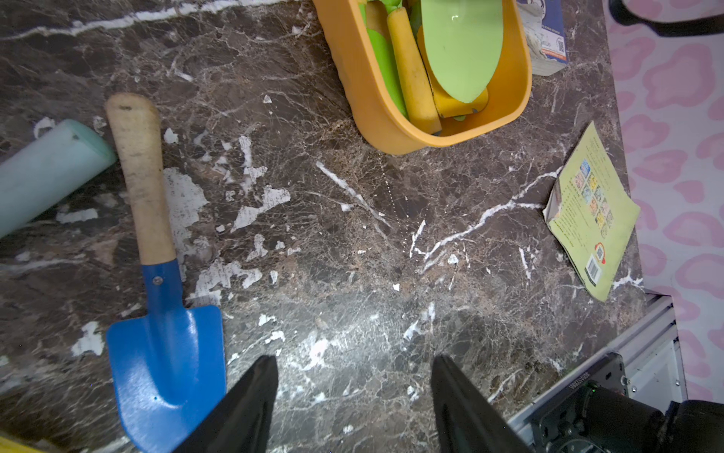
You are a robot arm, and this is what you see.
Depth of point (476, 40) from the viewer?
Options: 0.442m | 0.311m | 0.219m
0.219m

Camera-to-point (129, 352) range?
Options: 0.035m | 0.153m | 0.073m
0.153m

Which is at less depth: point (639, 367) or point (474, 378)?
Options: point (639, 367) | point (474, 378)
point (474, 378)

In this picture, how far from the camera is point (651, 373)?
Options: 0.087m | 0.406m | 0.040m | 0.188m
0.406m

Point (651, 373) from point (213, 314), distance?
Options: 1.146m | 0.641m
0.641m

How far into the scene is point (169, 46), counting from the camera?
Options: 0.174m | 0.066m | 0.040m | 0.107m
0.174m

